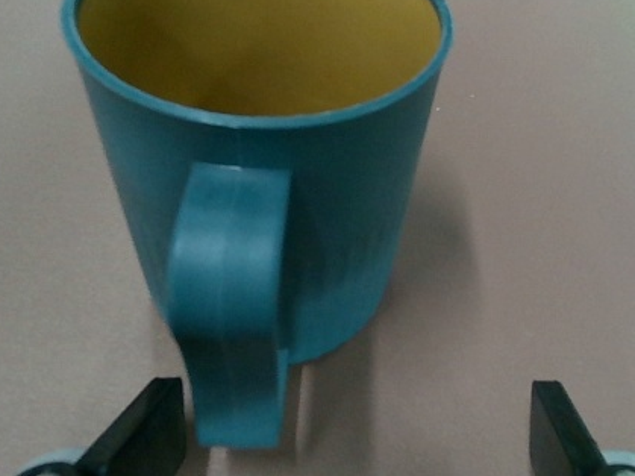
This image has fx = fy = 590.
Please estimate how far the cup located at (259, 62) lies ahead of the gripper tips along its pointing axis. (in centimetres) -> Approx. 1.7 centimetres
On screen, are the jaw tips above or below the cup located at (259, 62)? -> Below
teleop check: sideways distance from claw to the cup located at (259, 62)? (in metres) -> Left by 0.030 metres
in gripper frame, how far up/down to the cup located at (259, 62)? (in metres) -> Up by 0.092 metres
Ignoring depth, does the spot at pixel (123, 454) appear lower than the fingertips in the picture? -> Yes
